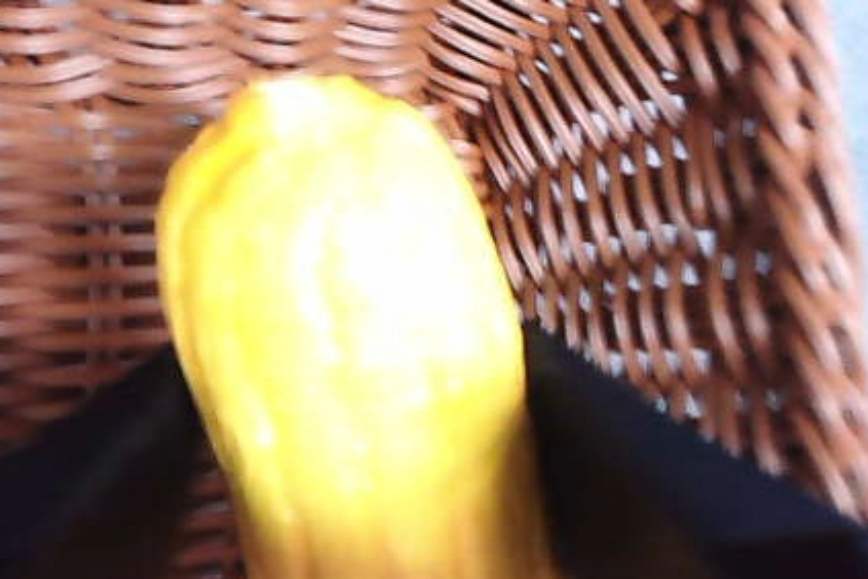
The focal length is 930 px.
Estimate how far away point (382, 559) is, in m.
0.101
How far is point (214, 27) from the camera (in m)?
0.191
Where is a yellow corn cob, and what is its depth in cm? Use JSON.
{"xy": [339, 350], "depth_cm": 9.9}
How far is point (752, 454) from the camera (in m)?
0.159
